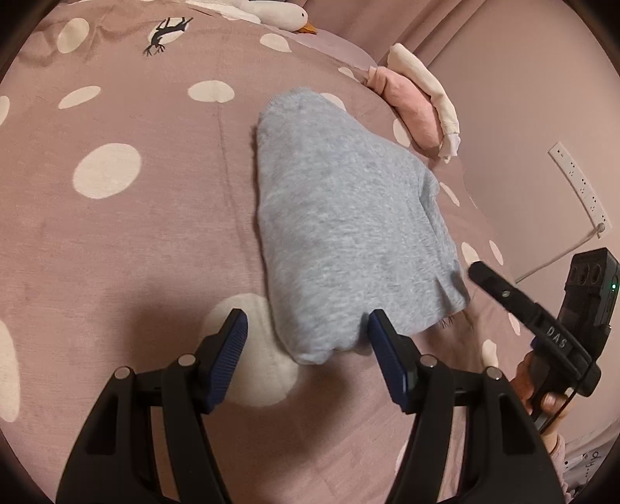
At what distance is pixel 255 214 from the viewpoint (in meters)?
0.180

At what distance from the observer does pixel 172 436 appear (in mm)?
41

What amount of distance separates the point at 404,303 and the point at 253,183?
0.153 m

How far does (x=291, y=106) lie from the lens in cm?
18.0

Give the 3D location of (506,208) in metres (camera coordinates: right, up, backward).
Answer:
(0.803, 0.192, -0.708)

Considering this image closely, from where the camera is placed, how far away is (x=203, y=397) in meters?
0.060

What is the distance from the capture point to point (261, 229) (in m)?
0.155

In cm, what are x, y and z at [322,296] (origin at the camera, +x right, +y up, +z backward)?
(0.6, -2.0, -11.6)

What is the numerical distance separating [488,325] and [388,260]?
27.7 cm

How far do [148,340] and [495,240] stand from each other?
0.721m

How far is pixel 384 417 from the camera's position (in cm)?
13.7

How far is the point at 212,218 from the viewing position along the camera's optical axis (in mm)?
160

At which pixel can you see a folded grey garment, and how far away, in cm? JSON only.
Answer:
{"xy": [349, 233], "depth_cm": 13.4}

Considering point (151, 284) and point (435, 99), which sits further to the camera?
point (435, 99)

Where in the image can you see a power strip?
(577, 182)

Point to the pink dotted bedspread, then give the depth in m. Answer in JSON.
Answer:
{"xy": [116, 252], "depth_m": 0.112}

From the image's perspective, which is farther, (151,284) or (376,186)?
(376,186)

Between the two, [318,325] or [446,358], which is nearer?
[318,325]

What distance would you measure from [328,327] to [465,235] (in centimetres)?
40.0

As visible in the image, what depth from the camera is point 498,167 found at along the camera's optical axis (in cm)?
71.8
